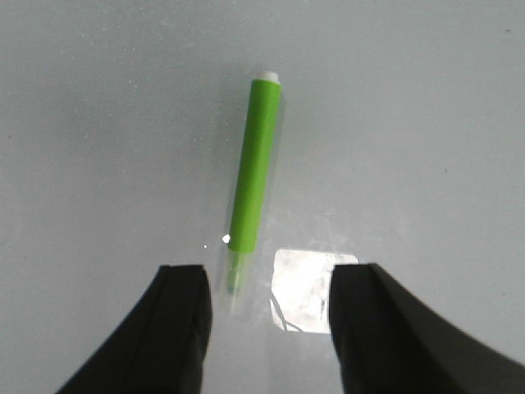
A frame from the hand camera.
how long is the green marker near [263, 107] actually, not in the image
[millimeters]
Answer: 138 mm
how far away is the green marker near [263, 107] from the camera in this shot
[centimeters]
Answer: 21.4 cm
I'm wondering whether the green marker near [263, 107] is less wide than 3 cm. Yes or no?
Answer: yes
